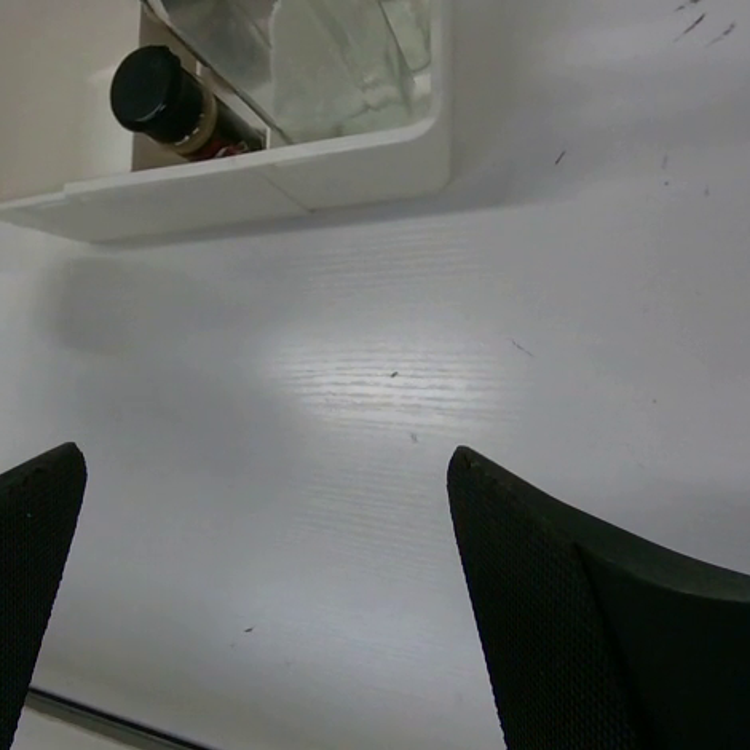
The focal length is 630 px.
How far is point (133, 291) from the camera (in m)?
0.429
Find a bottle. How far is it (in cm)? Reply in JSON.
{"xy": [158, 99], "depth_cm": 28.8}
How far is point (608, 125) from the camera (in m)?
0.306
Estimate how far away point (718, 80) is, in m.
0.287
